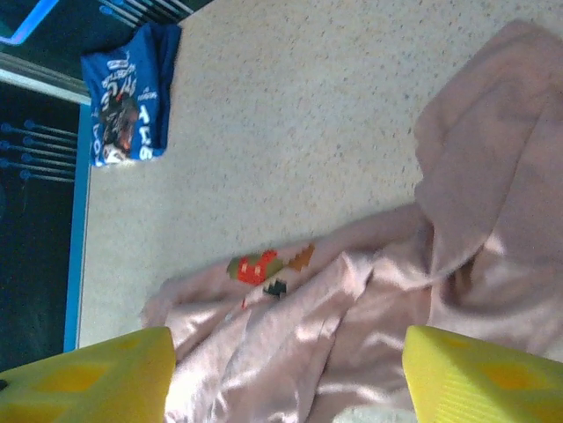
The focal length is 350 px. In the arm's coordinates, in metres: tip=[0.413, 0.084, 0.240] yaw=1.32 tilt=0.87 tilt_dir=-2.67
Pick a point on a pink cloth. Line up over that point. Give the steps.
Pink cloth: pixel (464, 260)
Spot straight below the gripper: (459, 293)
Error right in the image ≈ 0.007 m
Error up in the image ≈ 0.025 m
Image right, in the arm's axes = (cos(yaw), sin(yaw)) = (cos(1.32), sin(1.32)) = (0.248, 0.969)
Image up, in the arm's axes = (-sin(yaw), cos(yaw)) = (-0.969, 0.248)
Move = error right × image right + error up × image up = 0.007 × (0.248, 0.969) + 0.025 × (-0.969, 0.248) = (-0.022, 0.013) m
Target = tip + move = (0.413, 0.084) + (-0.022, 0.013) = (0.391, 0.097) m
Length of the move = √((-0.022)² + 0.013²) = 0.026 m
Lined up already (within 0.02 m)? 0.026 ≥ 0.02, so no
